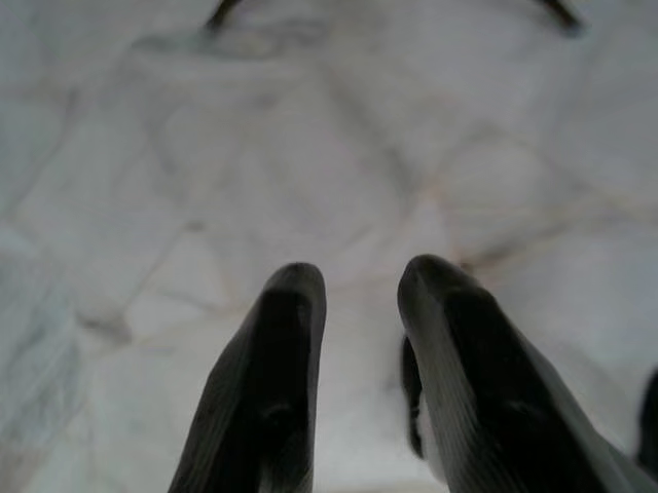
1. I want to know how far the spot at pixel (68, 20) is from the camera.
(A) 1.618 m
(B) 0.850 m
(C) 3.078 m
(B) 0.850 m
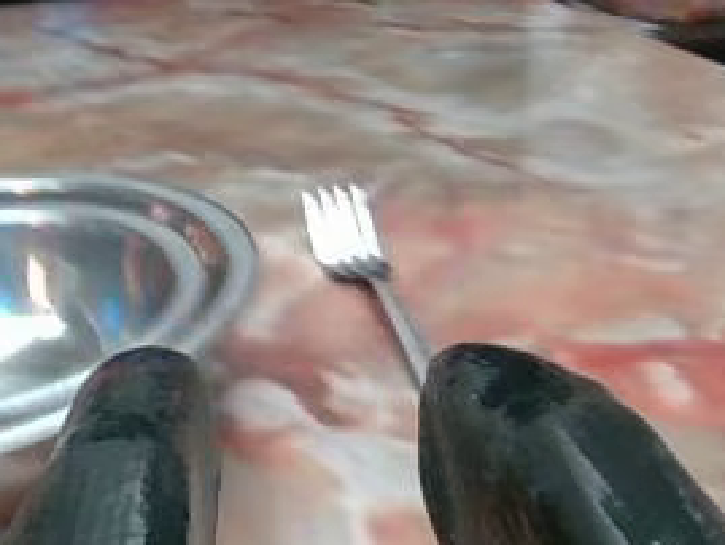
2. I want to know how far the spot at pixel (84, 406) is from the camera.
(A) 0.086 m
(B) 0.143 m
(A) 0.086 m
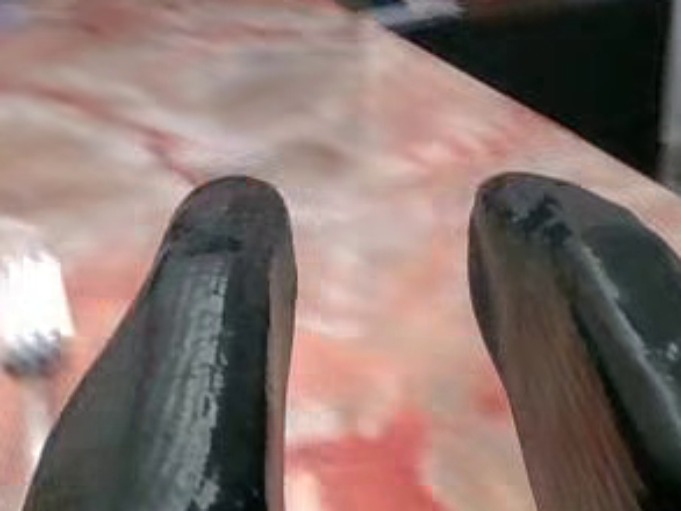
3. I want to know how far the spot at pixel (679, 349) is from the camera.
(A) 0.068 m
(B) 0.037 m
(A) 0.068 m
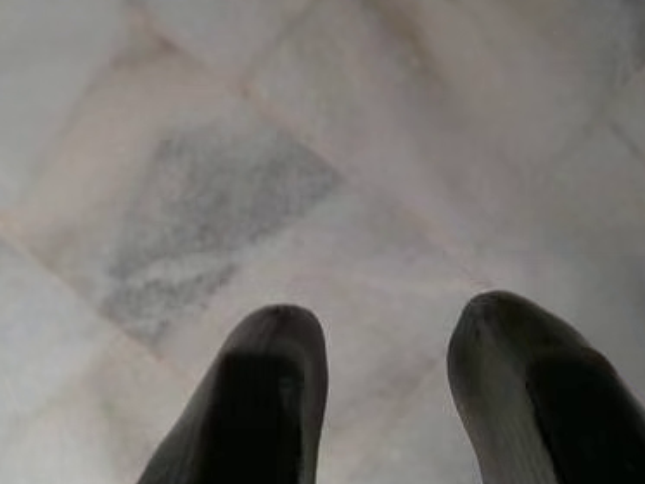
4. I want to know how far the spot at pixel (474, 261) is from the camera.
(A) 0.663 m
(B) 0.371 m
(A) 0.663 m
